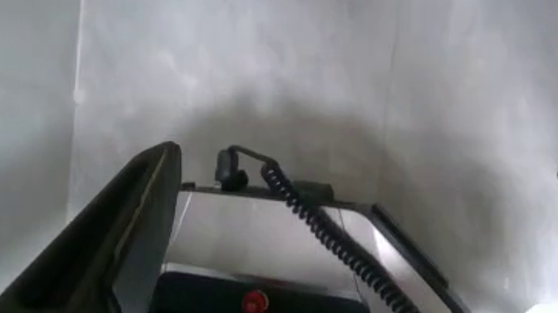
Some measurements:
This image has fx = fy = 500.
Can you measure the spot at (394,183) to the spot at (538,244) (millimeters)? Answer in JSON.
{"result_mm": 224}
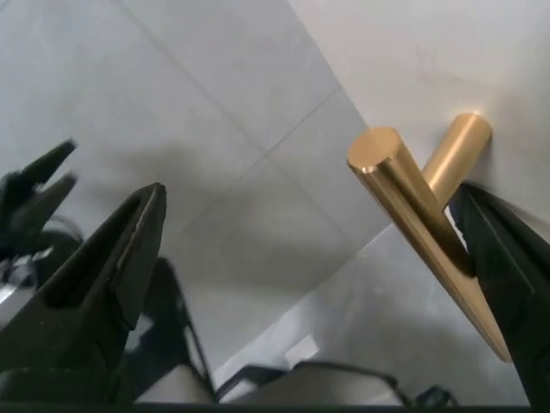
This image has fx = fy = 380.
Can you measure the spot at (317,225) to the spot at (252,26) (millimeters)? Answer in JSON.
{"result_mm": 423}
